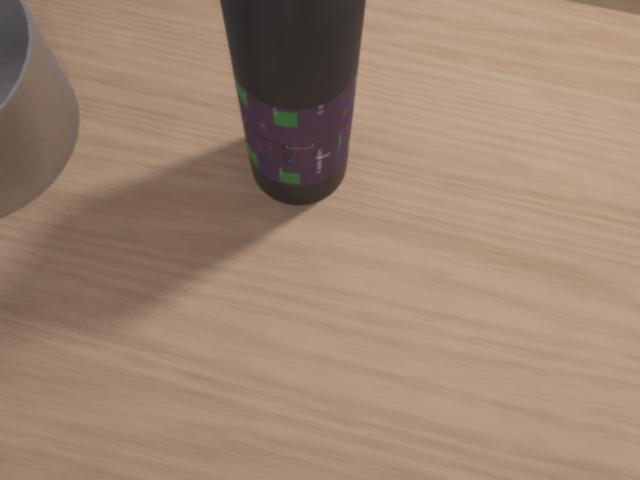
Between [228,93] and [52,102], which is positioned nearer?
[52,102]

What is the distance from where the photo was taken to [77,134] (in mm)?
585

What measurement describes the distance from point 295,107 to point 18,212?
0.294m

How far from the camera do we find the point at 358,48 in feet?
1.329

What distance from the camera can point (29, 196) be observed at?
21.82 inches

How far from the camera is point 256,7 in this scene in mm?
342

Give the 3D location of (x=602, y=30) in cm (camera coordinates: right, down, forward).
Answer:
(28.5, -21.1, 63.8)

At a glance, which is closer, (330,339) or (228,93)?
(330,339)

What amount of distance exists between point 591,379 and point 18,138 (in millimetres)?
495

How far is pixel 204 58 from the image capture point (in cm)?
61.9

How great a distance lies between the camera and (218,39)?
2.059 feet

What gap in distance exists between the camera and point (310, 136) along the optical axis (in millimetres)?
454

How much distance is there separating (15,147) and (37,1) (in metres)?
0.225

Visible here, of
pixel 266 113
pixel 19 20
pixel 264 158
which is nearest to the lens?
pixel 266 113

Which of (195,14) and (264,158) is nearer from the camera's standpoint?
(264,158)

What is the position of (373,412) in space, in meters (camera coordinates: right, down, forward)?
(0.042, 0.136, 0.501)

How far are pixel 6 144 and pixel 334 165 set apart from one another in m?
0.256

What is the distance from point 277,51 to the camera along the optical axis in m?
0.364

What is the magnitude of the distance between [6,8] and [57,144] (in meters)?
0.129

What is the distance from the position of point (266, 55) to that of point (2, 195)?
0.291 m

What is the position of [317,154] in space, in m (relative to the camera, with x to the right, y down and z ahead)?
(-0.002, -0.065, 0.483)

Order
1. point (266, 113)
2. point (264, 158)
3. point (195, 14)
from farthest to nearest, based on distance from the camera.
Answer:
point (195, 14), point (264, 158), point (266, 113)

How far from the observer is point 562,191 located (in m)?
0.573
